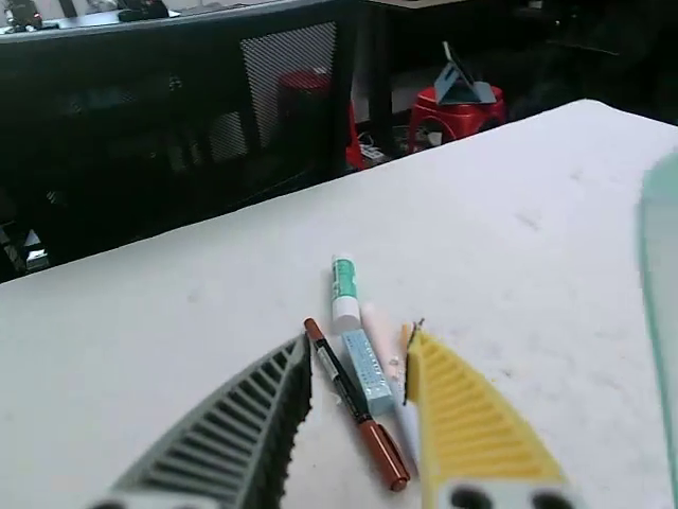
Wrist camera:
lens-to-brown pen @ (358,413) distance: 28.2cm
d(the green-capped marker @ (348,304), the brown pen @ (358,413)): 8.7cm
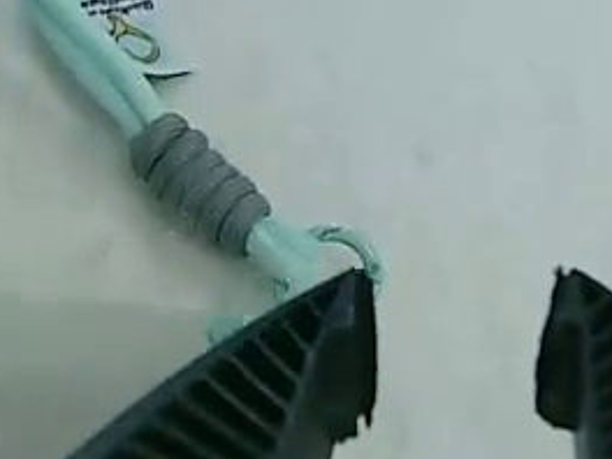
lens-to-point at (425,24) distance: 27.5cm
d(the strap @ (128,73), the point at (230,251)): 5.3cm
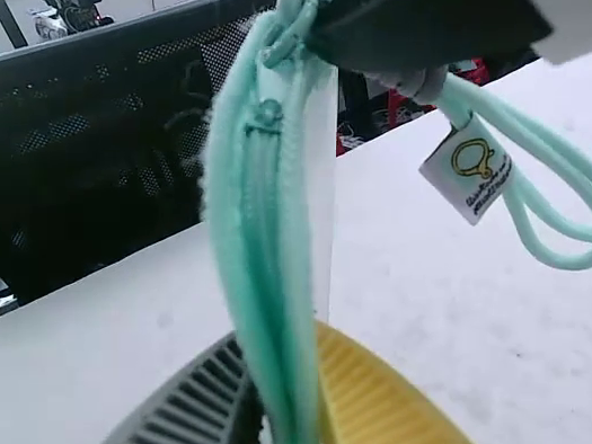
lens-to-point at (452,433) distance: 9.0cm
d(the point at (259,369), the point at (265,347)): 0.5cm
